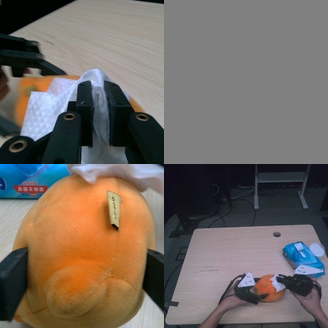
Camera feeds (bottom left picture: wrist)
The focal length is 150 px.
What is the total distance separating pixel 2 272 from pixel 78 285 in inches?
1.36

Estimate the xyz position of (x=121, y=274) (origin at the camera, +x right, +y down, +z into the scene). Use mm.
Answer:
(19, 14, 76)

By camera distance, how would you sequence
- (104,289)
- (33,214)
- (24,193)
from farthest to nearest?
(24,193)
(33,214)
(104,289)

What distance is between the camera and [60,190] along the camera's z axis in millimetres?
90

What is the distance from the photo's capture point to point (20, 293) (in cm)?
7.6

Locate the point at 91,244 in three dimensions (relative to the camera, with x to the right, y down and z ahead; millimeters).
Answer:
(5, -1, 76)

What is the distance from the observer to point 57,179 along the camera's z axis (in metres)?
0.26

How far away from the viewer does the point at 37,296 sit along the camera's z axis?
0.08m

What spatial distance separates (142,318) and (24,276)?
12.9 cm

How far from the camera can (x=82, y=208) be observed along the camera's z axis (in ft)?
0.27

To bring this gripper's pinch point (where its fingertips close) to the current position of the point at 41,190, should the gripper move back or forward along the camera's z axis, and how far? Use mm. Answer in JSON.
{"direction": "forward", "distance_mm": 157}

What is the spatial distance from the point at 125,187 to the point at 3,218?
219 millimetres

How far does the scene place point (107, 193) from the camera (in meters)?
0.08

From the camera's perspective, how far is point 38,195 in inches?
10.89

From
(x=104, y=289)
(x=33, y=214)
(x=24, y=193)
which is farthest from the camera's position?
(x=24, y=193)

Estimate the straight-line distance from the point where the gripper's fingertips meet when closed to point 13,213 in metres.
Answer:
0.20

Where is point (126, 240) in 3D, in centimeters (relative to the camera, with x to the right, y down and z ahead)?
(2.2, -0.3, 7.8)

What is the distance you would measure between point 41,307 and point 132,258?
5.5 cm

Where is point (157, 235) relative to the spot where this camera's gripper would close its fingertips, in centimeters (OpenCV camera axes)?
(11.8, -2.4, 12.9)

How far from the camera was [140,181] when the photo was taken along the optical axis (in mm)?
97

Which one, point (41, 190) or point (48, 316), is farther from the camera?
point (41, 190)

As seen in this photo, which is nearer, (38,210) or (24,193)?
(38,210)

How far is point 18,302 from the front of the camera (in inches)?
2.86

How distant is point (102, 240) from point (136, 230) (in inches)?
0.78

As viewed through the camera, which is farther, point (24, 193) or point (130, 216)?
point (24, 193)

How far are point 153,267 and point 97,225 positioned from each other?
0.04 m

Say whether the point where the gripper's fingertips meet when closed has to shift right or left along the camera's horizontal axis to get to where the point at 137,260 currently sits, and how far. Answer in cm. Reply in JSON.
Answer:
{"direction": "right", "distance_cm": 2.8}
